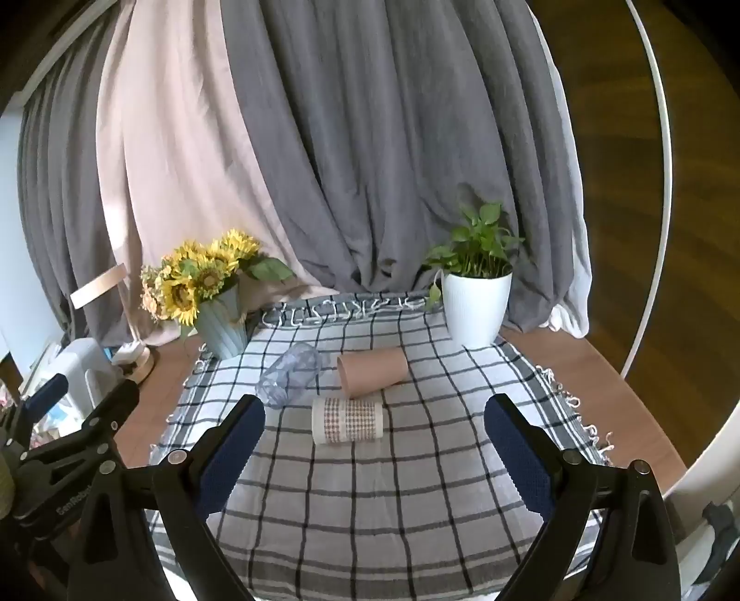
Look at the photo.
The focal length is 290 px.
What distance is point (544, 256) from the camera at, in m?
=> 0.49 m
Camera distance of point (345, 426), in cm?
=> 36 cm
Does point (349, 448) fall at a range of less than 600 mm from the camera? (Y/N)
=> Y
